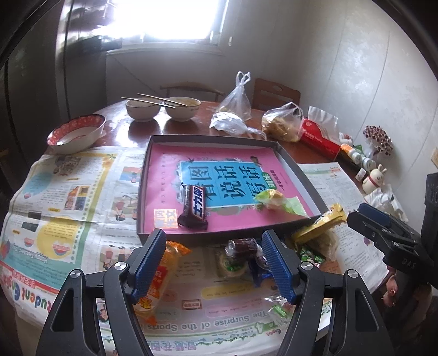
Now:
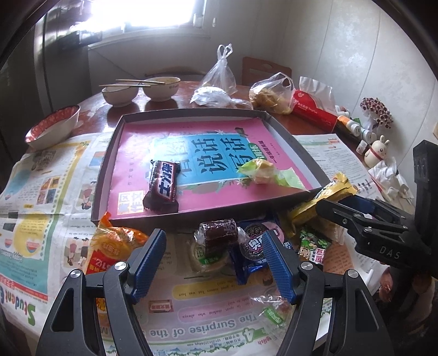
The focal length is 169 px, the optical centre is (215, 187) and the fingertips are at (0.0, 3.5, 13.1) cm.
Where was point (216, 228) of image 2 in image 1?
[243, 244]
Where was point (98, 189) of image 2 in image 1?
[139, 206]
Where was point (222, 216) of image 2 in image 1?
[243, 235]
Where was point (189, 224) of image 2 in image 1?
[215, 240]
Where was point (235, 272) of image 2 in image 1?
[252, 278]
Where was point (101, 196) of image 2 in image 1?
[141, 211]
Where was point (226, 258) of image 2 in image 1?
[246, 267]
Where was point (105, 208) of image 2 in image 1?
[143, 222]
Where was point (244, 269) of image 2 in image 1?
[258, 276]
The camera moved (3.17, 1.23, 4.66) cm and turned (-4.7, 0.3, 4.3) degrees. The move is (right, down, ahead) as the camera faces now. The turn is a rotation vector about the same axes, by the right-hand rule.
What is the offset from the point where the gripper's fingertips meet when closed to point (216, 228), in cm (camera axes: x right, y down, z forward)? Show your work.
In image 1: (243, 244)
Lens distortion: too large to triangulate
Depth by eye ≈ 13.2 cm
Right of the camera = (x - centre x) * depth / focal length = (216 - 215) * 13.2 / 169 = 0.1 cm
Down from the camera = (y - centre y) * depth / focal length = (228 - 187) * 13.2 / 169 = 3.2 cm
Offset = (right, down, depth) - fingertips = (0.1, 3.2, 13.2) - (0.0, 3.5, 13.1) = (0.1, -0.3, 0.1) cm
If I closed now, would that point be between the fingertips? yes
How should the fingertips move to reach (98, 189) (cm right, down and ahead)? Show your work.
In image 1: (139, 206)
Lens distortion: too large to triangulate
Depth by eye ≈ 15.3 cm
Right of the camera ≈ -12.8 cm
Down from the camera ≈ 0.2 cm
Offset = (right, down, depth) - fingertips = (-12.8, 0.2, 15.3) - (0.0, 3.5, 13.1) = (-12.8, -3.3, 2.2) cm
If I closed now, would that point be between the fingertips? no
